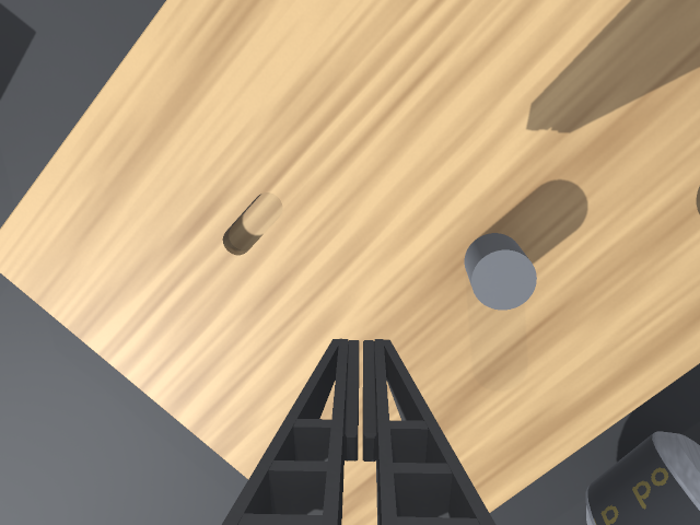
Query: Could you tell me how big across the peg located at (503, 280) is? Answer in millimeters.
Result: 16
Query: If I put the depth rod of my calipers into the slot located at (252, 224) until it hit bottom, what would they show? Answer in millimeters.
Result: 5
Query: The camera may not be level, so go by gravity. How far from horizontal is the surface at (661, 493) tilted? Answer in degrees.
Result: 85
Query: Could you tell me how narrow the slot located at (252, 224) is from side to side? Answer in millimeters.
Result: 8
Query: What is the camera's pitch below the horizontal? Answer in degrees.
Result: 72
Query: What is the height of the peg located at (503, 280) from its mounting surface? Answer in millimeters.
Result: 17
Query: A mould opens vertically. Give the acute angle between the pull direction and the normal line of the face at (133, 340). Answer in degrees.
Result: 0
